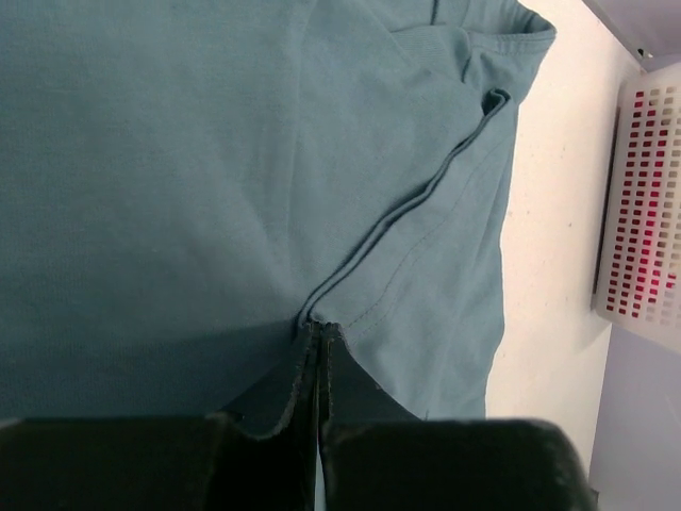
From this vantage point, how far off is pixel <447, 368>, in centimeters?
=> Depth: 23 cm.
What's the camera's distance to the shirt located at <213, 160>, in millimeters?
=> Close to 117 mm.
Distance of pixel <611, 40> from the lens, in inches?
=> Close to 16 in.
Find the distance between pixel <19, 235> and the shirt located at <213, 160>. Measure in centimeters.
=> The distance is about 5 cm.
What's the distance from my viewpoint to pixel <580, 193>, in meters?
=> Its depth is about 0.41 m.
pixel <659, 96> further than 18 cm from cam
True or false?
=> True
